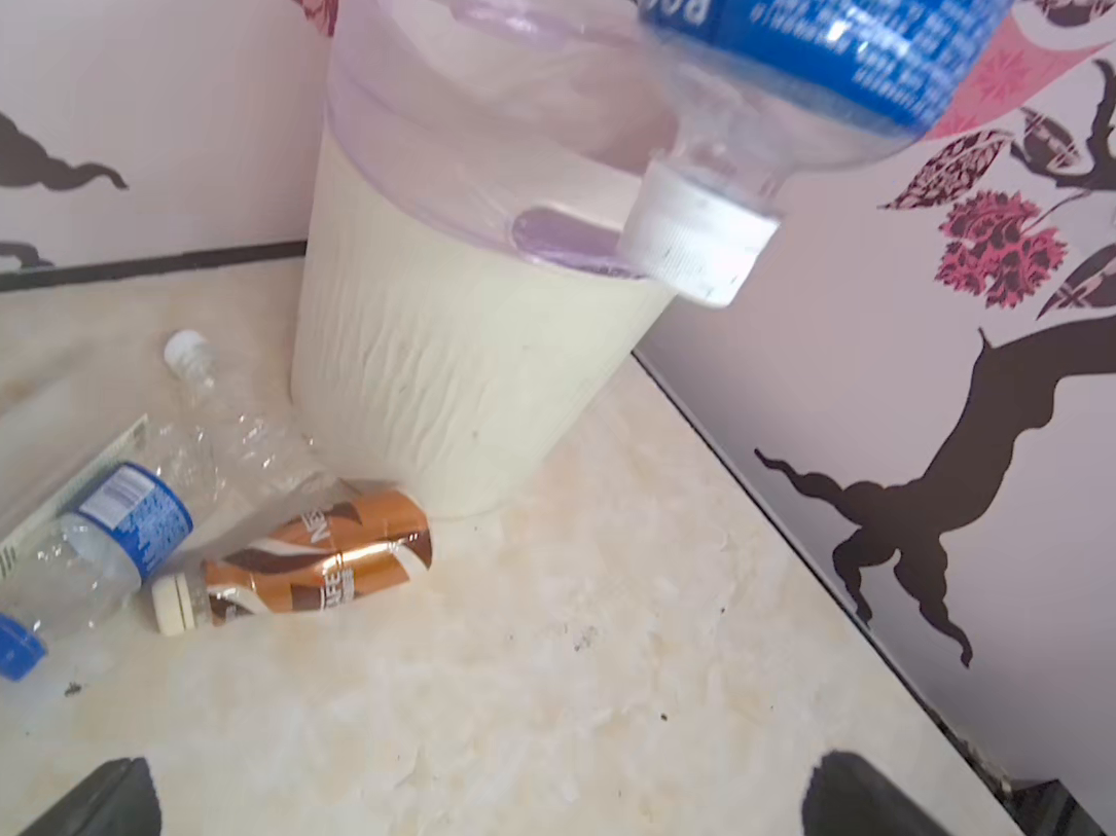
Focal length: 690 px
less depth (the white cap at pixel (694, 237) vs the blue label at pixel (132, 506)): the white cap
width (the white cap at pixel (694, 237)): 2.9 cm
